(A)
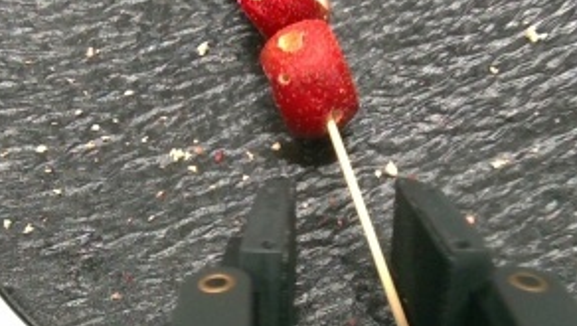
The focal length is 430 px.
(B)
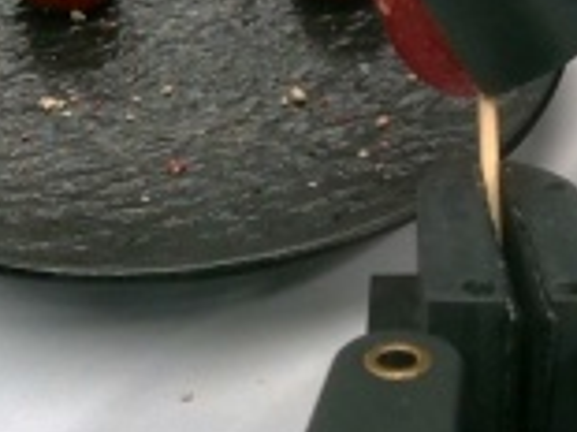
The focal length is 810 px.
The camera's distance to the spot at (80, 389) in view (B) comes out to 0.17 meters.
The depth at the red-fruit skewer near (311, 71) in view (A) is 0.11 meters.
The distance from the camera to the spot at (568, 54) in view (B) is 0.10 meters.
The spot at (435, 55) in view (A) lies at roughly 0.14 meters from the camera.
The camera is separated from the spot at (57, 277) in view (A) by 0.10 meters.
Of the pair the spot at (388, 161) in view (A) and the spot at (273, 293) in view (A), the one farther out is the spot at (388, 161) in view (A).
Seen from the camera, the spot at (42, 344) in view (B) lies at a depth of 0.18 meters.
